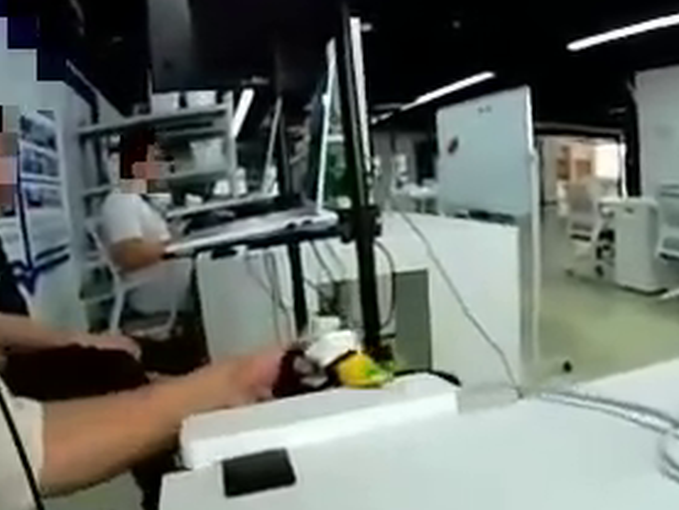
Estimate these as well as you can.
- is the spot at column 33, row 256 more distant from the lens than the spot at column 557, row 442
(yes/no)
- yes
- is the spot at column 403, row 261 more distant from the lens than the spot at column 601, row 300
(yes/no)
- no
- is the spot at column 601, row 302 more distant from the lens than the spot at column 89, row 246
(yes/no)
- no
